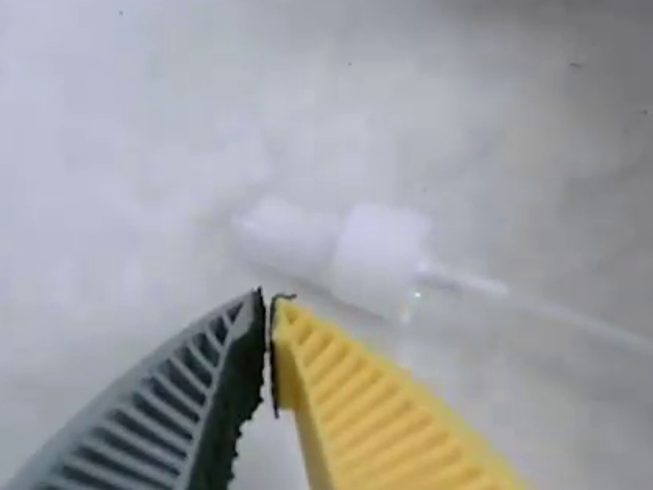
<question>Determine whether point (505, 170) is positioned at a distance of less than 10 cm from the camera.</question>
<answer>no</answer>
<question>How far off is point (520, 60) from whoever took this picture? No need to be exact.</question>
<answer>That's 17 cm.</answer>
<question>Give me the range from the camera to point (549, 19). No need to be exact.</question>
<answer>It's about 18 cm away.</answer>
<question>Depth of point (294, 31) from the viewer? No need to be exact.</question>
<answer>Approximately 19 cm.</answer>
